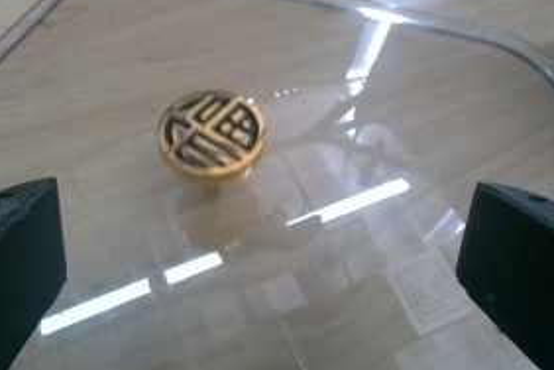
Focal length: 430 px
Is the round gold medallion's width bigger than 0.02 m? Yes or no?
yes
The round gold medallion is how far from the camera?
0.130 m
